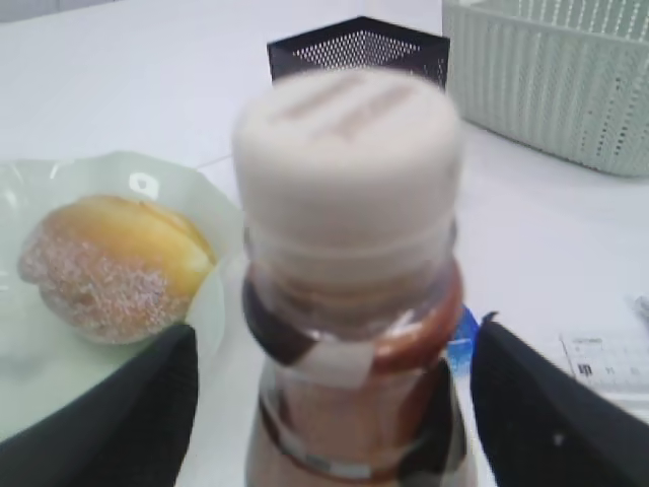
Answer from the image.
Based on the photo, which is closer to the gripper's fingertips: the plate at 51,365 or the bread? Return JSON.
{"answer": "bread"}
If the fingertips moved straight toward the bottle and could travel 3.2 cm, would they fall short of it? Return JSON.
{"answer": true}
